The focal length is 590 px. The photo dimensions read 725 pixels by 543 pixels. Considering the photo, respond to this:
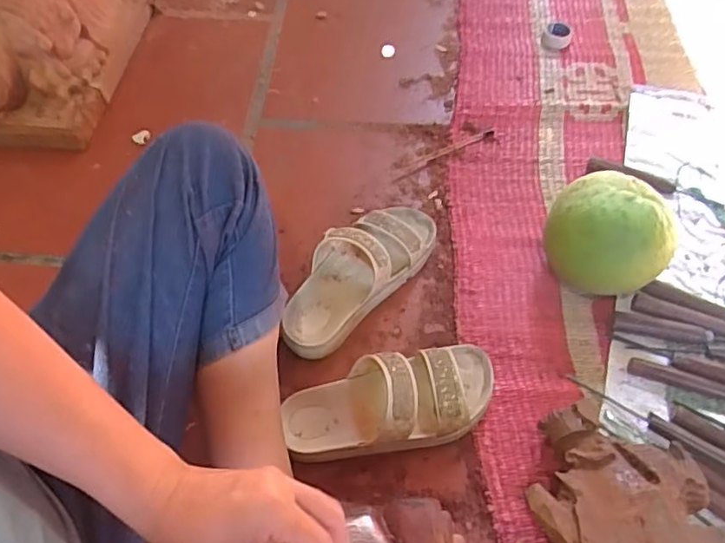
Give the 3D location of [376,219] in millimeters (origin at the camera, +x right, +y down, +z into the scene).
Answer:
(17, -64, 711)

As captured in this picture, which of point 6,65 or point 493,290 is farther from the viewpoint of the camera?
point 6,65

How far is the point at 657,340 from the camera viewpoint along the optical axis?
2.123 feet

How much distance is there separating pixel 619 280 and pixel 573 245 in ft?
0.215

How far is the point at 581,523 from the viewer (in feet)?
1.582

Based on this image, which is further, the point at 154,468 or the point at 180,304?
the point at 180,304

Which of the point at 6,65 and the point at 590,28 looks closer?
the point at 6,65

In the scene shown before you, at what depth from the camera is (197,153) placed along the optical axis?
50.0 centimetres

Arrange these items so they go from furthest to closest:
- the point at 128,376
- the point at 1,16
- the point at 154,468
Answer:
1. the point at 1,16
2. the point at 128,376
3. the point at 154,468

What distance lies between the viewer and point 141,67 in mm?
925

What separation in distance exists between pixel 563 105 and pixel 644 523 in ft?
1.925

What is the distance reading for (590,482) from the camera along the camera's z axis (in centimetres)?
50.3

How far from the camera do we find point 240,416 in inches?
19.85

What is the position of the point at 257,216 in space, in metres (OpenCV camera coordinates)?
(-0.093, -0.049, 0.517)

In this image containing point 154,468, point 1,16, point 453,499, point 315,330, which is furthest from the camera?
point 1,16

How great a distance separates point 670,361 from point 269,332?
43.3 cm

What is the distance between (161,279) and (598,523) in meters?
0.402

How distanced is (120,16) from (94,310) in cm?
66.3

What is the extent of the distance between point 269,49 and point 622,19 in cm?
57.0

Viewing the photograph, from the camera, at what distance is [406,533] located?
0.436m

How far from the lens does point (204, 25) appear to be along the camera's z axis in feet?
3.237

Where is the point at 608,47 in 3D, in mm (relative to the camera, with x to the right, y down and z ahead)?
(378, -346, 909)

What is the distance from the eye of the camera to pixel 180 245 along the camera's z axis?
0.467 m
